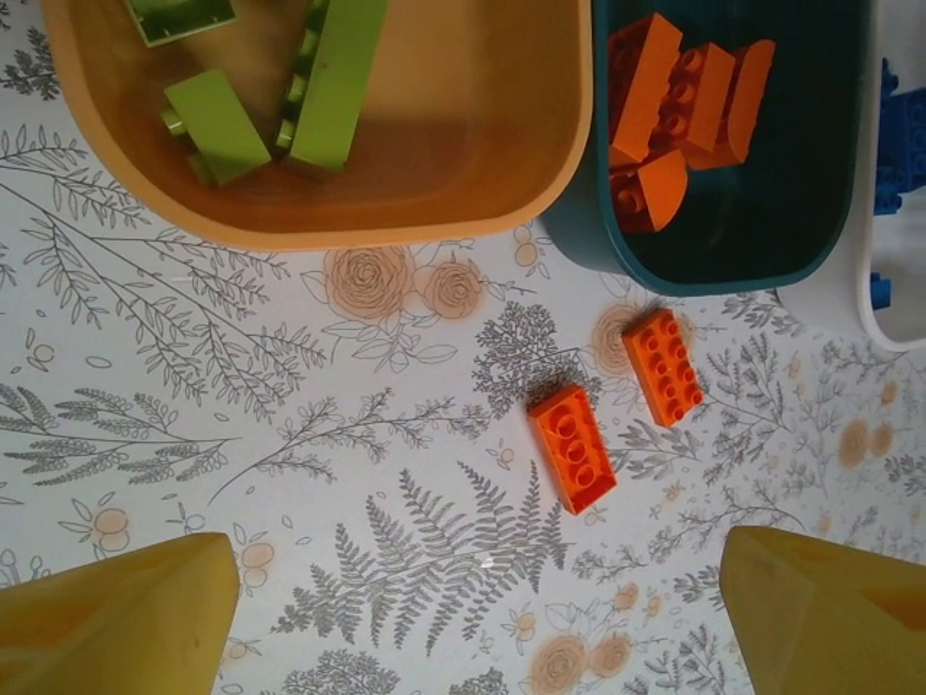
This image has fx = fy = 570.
Relative to the hand, does the orange bowl near (x=436, y=203) fall on the left or right? Answer: Going by the photo, left.
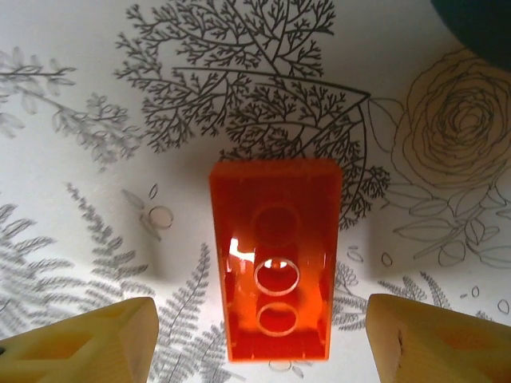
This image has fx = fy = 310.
Relative to the hand, does the floral cloth near (x=96, y=96) fall on the left or right? Answer: Going by the photo, left.
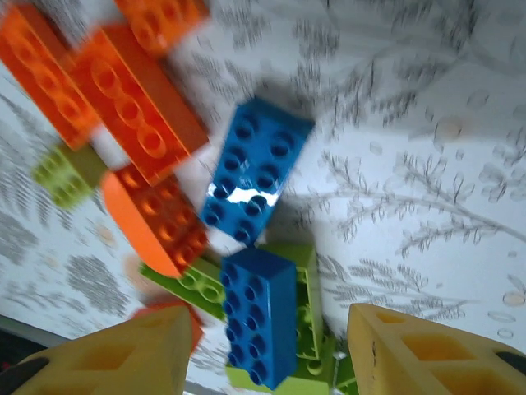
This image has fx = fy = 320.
Relative to the hand, does the green brick near (x=308, y=276) fall on the left or right? Answer: Going by the photo, right.
